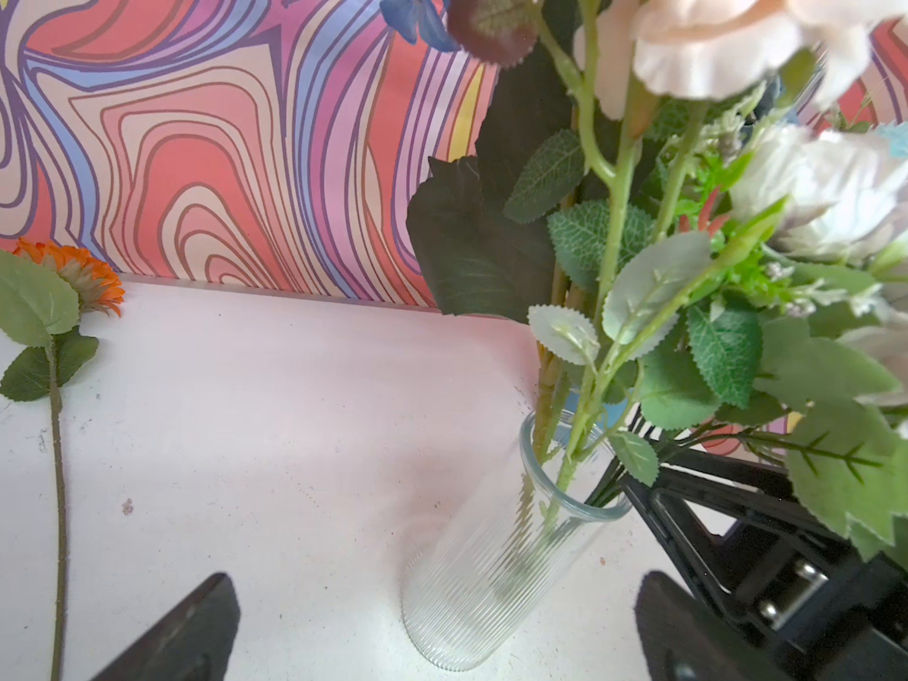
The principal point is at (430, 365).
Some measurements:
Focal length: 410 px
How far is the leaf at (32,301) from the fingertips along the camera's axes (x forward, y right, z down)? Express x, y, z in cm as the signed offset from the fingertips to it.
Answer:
25.7, -34.3, -10.0
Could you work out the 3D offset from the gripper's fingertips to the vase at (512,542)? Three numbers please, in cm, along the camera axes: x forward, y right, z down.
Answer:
14.0, 4.4, 4.5
